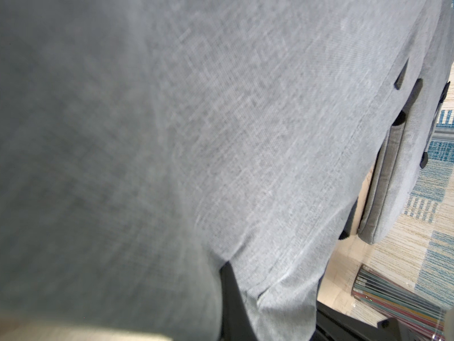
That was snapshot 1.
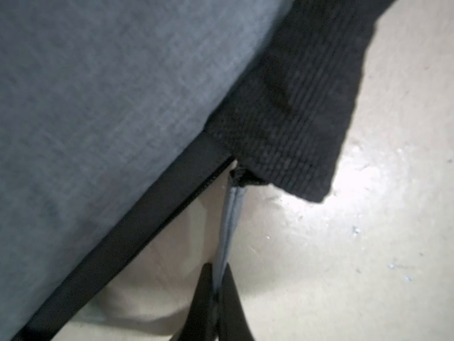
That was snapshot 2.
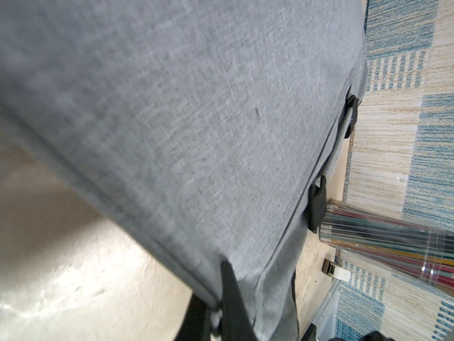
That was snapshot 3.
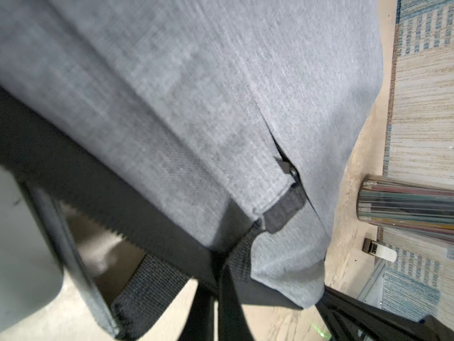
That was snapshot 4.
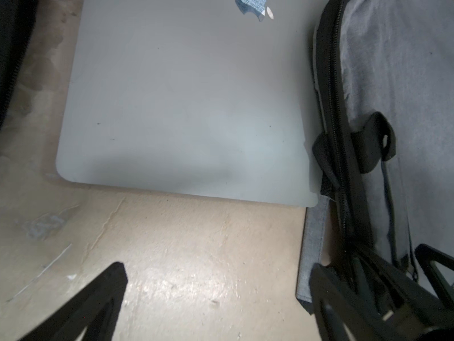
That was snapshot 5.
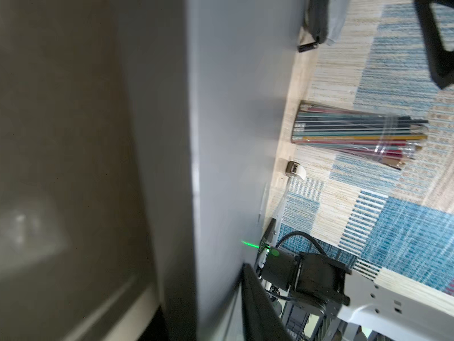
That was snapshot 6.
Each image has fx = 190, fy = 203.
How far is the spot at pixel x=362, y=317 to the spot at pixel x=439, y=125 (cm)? 42.3cm
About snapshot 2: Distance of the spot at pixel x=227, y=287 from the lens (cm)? 7.8cm
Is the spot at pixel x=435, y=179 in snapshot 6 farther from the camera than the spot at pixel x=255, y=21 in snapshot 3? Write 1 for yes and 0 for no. 1
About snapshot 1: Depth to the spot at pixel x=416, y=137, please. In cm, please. 35.1cm
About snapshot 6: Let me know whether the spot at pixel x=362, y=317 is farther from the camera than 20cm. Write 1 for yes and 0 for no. 1
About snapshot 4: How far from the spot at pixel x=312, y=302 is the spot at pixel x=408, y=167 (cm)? 47.0cm
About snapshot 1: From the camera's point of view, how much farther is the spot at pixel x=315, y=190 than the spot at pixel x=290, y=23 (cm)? 5.5cm
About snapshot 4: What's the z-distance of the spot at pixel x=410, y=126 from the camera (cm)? 45.8cm
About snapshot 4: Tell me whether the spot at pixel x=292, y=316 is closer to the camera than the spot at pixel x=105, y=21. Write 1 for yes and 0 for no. 0
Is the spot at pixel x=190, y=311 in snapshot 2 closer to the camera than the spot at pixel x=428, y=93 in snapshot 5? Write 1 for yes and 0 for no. 1
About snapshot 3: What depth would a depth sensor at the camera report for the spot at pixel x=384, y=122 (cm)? 47.3cm
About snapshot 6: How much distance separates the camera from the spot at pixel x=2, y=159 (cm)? 3.4cm
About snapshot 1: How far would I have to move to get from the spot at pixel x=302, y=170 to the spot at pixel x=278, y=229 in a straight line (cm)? 3.4cm
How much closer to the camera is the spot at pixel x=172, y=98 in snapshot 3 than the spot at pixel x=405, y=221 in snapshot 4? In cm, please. 24.2cm
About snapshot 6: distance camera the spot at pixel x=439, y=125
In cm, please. 43.3cm
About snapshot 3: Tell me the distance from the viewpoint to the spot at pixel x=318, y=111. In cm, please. 18.6cm
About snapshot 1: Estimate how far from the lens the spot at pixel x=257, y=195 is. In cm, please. 9.2cm
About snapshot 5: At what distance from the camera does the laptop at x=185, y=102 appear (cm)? 13.1cm
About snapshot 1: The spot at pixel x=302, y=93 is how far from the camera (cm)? 8.6cm
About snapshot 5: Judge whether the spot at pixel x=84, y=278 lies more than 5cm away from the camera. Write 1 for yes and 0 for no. 1
